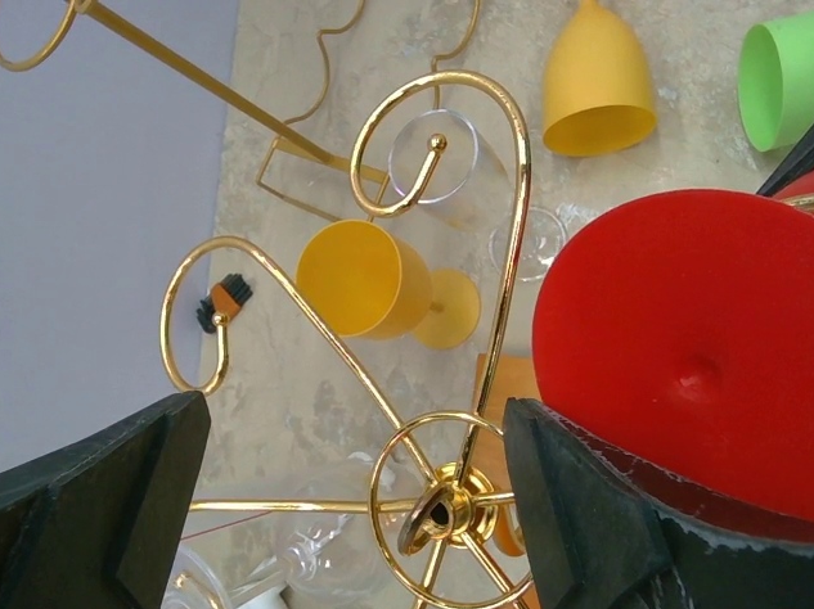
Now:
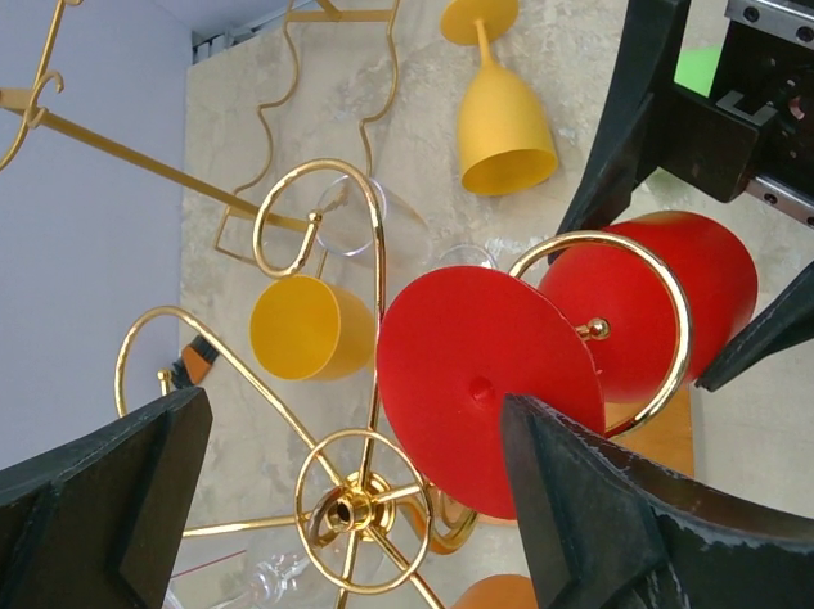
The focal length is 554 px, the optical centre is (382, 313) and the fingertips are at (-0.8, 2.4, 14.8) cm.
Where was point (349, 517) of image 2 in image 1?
[447, 520]
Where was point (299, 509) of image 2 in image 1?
[373, 496]
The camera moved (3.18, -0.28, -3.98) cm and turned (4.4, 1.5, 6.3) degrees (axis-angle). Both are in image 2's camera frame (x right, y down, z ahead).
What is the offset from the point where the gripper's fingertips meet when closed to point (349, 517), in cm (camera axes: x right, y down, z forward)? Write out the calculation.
In image 1: (447, 520)
Lens distortion: small
Without the rotation = (447, 520) rotated by (-4.4, -1.5, -6.3) degrees = (460, 561)
Shift in x = 460 − 349 = 111 px
Pixels from centre = 460 − 382 = 78 px
Depth = (focal length × move right − pixels from centre × move ahead) ÷ shift = (554 × 3.18 − 78 × (-3.98)) ÷ 111 = (1761.72 − (-310.44)) ÷ 111 = 2072.16 ÷ 111 = 18.7 cm
Right of the camera = (x − centre x) × depth ÷ focal length = (349 − 382) × 18.7 ÷ 554 = -1.1 cm
Down from the camera = (y − centre y) × depth ÷ focal length = (517 − 313) × 18.7 ÷ 554 = 6.9 cm
Offset = (right, down, depth) − fingertips = (-1.1, 6.9, 18.7) − (-0.8, 2.4, 14.8) = (-0.3, 4.5, 3.9) cm
Between the fingers? no
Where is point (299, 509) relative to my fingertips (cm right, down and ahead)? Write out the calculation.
In image 1: (373, 496)
Lens distortion: small
Without the rotation = (373, 496) rotated by (-4.4, -1.5, -6.3) degrees = (381, 545)
Shift in x = 381 − 299 = 82 px
Pixels from centre = 381 − 382 = -1 px
Depth = (focal length × move right − pixels from centre × move ahead) ÷ shift = (554 × 3.18 − (-1) × (-3.98)) ÷ 82 = (1761.72 − 3.98) ÷ 82 = 1757.74 ÷ 82 = 21.4 cm
Right of the camera = (x − centre x) × depth ÷ focal length = (299 − 382) × 21.4 ÷ 554 = -3.2 cm
Down from the camera = (y − centre y) × depth ÷ focal length = (509 − 313) × 21.4 ÷ 554 = 7.6 cm
Offset = (right, down, depth) − fingertips = (-3.2, 7.6, 21.4) − (-0.8, 2.4, 14.8) = (-2.4, 5.2, 6.6) cm
Between the fingers? no
